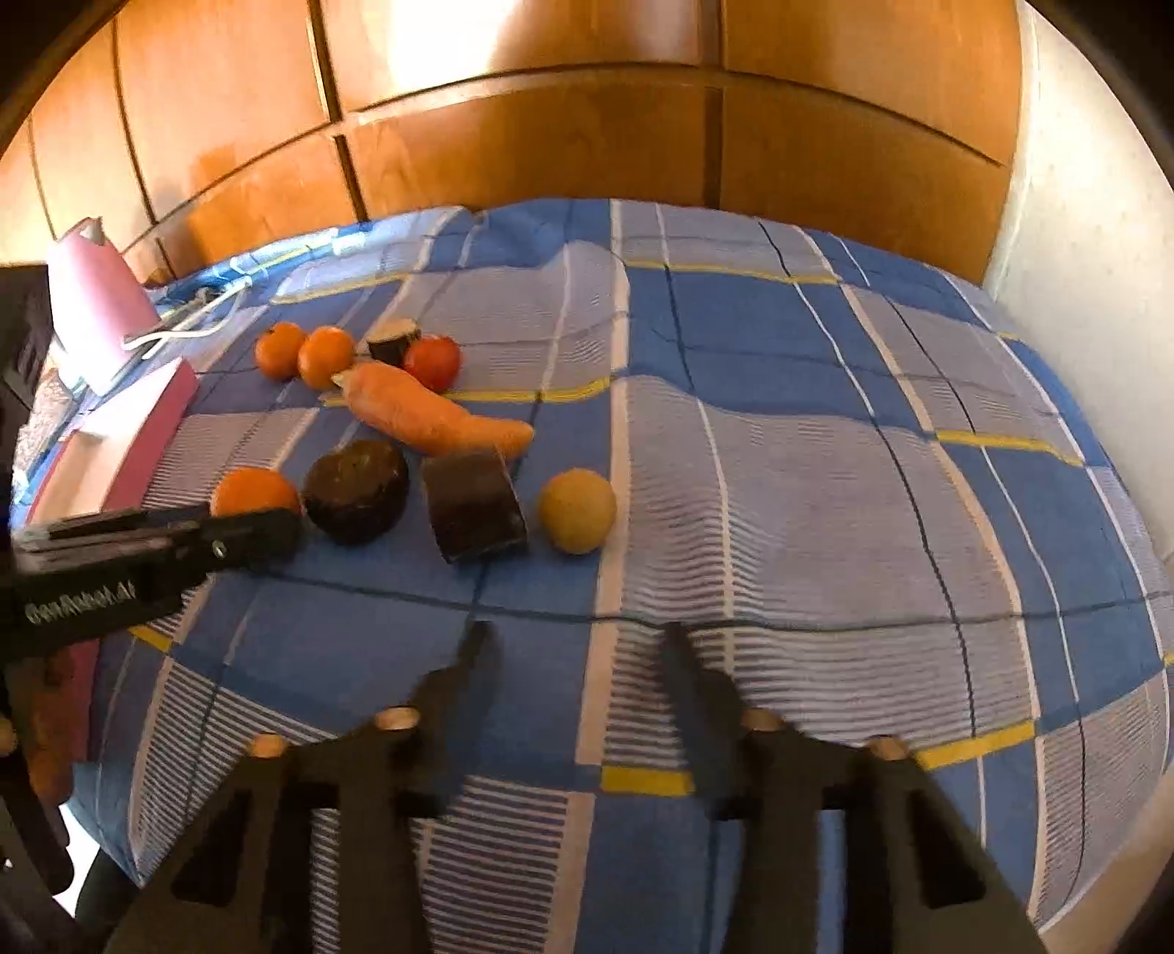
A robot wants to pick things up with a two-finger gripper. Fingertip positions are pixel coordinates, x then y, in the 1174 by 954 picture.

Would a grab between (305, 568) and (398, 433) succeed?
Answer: No

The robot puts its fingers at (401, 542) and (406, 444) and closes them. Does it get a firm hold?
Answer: No

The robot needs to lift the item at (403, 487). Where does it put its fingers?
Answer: [[291, 499], [448, 467]]

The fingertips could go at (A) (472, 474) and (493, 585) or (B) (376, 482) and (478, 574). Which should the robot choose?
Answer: A

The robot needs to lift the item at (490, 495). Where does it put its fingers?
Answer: [[412, 542], [555, 505]]

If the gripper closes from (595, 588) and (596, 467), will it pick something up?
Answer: Yes

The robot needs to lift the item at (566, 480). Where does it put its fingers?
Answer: [[572, 601], [583, 458]]

